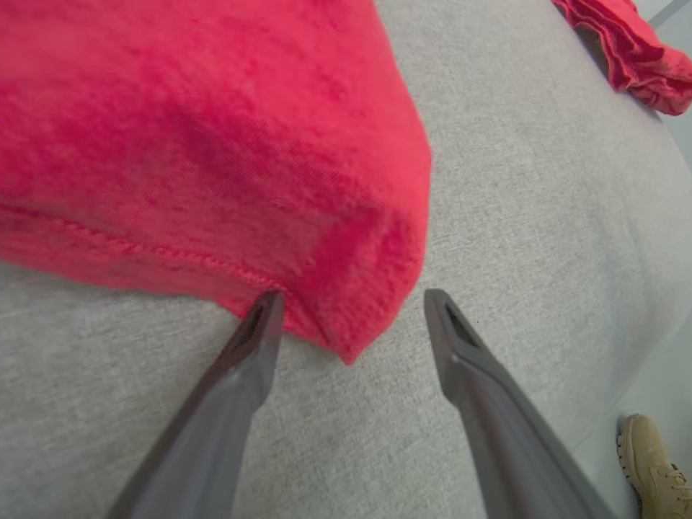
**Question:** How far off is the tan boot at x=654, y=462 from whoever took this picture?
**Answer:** Depth: 615 mm.

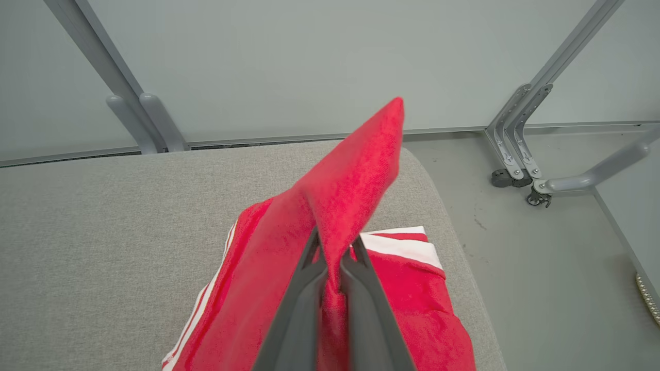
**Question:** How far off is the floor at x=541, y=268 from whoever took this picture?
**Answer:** Depth: 672 mm.

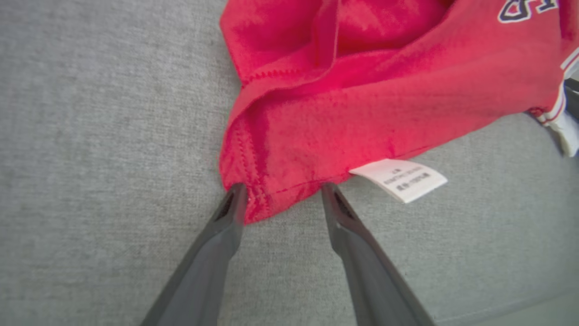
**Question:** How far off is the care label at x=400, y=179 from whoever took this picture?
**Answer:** Depth: 94 mm.

